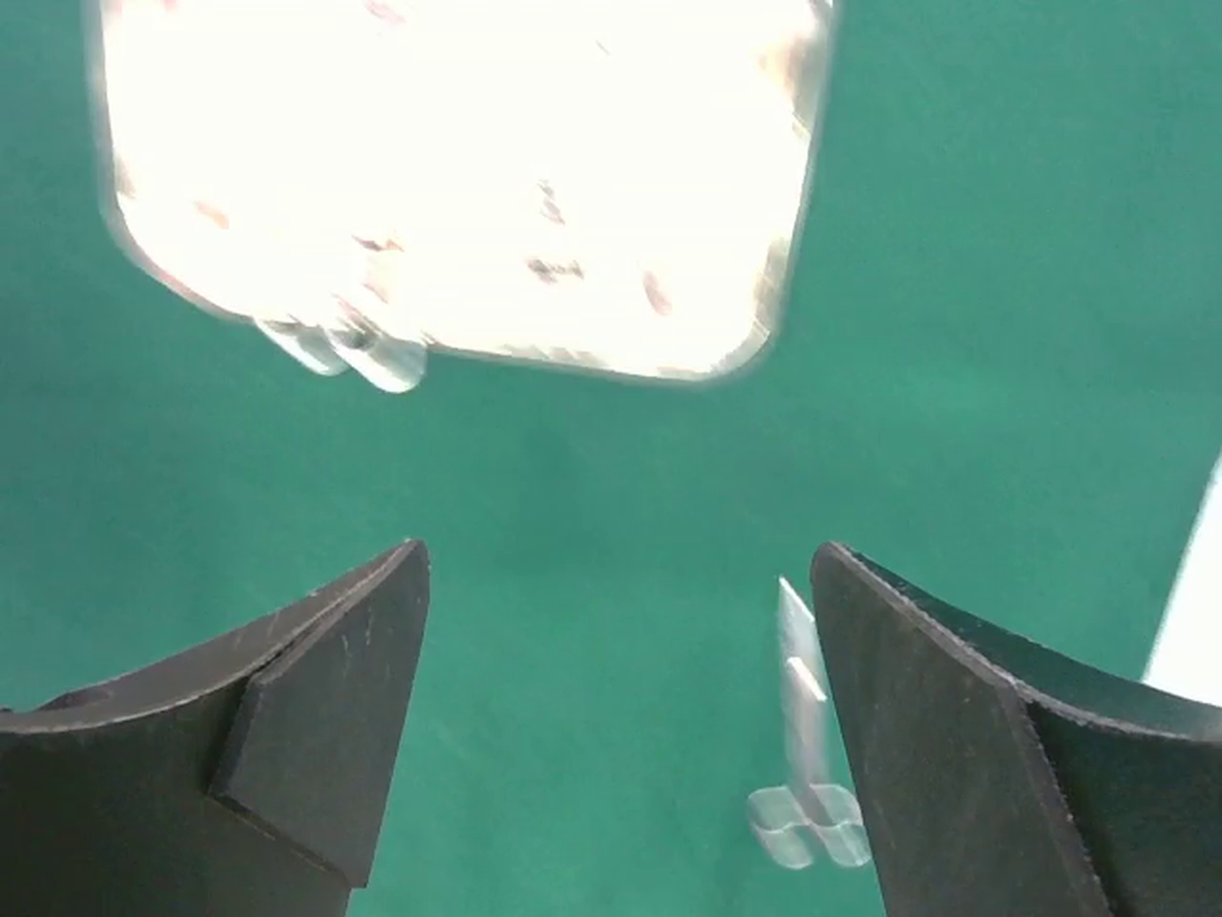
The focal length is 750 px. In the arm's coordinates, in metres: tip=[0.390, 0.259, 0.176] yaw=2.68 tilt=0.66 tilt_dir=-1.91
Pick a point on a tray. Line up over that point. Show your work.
Tray: pixel (478, 115)
Going straight down, the gripper lands at: (659, 426)
Gap right in the picture ≈ -0.068 m
Gap up in the picture ≈ 0.117 m
Picture right, in the arm's axes = (cos(yaw), sin(yaw)) = (cos(2.68), sin(2.68)) = (-0.895, 0.445)
Picture up, in the arm's axes = (-sin(yaw), cos(yaw)) = (-0.445, -0.895)
Move = gap right * picture right + gap up * picture up = -0.068 * (-0.895, 0.445) + 0.117 * (-0.445, -0.895) = (0.009, -0.135) m
New position = tip + move = (0.390, 0.259) + (0.009, -0.135) = (0.399, 0.124) m
Distance to move = sqrt(0.009^2 + (-0.135)^2) = 0.135 m
Lined up to begin with (within 0.02 m)? 0.135 >= 0.02, so no
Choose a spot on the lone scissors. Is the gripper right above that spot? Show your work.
Lone scissors: pixel (802, 746)
Going straight down, the gripper lands at: (659, 426)
Gap right in the picture ≈ 0.066 m
Gap up in the picture ≈ -0.146 m
Picture right, in the arm's axes = (cos(yaw), sin(yaw)) = (cos(2.68), sin(2.68)) = (-0.895, 0.445)
Picture up, in the arm's axes = (-sin(yaw), cos(yaw)) = (-0.445, -0.895)
Move = gap right * picture right + gap up * picture up = 0.066 * (-0.895, 0.445) + (-0.146) * (-0.445, -0.895) = (0.006, 0.160) m
New position = tip + move = (0.390, 0.259) + (0.006, 0.160) = (0.396, 0.419) m
Distance to move = sqrt(0.006^2 + 0.160^2) = 0.160 m
Lined up (within 0.02 m)? 0.160 >= 0.02, so no
